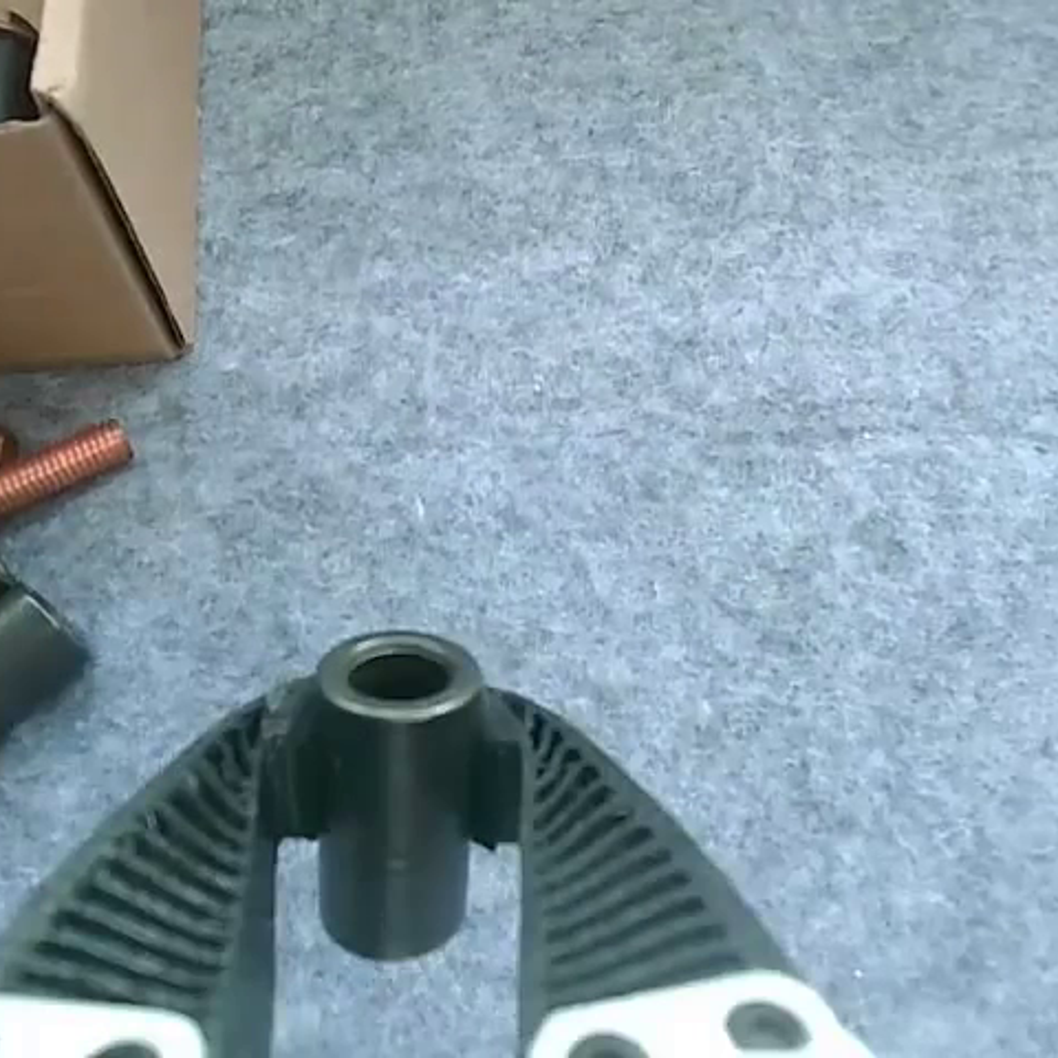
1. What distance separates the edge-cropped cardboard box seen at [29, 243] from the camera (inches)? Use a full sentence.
In this image, the depth of the edge-cropped cardboard box seen at [29, 243] is roughly 6 inches.
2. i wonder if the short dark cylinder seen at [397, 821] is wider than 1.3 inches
No.
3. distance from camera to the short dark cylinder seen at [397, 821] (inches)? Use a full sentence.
Relative to the camera, the short dark cylinder seen at [397, 821] sits at a depth of 4 inches.
